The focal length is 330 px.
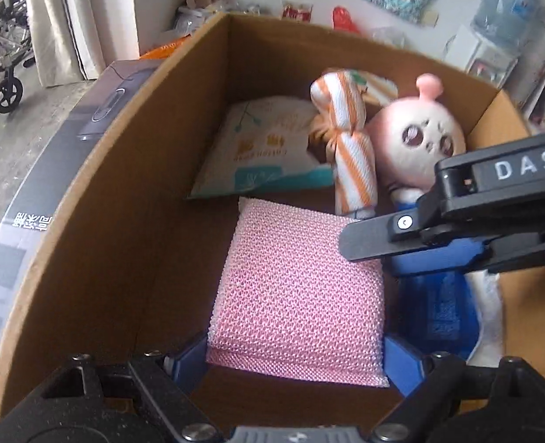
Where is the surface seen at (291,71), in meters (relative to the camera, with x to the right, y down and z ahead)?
(0.017, -0.153, 0.310)

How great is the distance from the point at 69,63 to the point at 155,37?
405 mm

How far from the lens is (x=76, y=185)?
128 mm

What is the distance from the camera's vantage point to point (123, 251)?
0.566 feet

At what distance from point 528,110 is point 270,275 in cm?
206.0

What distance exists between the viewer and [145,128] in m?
0.174

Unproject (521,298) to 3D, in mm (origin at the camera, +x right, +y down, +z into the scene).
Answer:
(183, 52, 188)

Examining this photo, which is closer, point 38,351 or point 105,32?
point 38,351

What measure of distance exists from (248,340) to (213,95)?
0.237 metres

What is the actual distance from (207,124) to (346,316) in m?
0.216

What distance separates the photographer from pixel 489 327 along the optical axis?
0.189m

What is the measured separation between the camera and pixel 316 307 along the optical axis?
133 mm

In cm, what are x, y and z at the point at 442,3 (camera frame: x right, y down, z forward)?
(83.8, -117.1, 126.8)

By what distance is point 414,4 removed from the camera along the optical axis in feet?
4.280

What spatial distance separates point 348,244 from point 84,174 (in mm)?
124

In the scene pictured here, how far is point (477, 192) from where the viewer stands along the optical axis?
9.6 cm

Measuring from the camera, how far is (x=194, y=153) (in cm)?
26.2

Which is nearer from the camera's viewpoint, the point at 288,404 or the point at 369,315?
the point at 369,315

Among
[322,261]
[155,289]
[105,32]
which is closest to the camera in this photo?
[322,261]

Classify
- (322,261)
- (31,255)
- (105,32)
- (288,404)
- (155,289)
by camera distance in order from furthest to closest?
1. (105,32)
2. (31,255)
3. (155,289)
4. (288,404)
5. (322,261)

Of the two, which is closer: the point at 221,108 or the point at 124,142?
the point at 124,142

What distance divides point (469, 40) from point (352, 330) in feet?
5.781

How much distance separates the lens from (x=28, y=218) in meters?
0.302
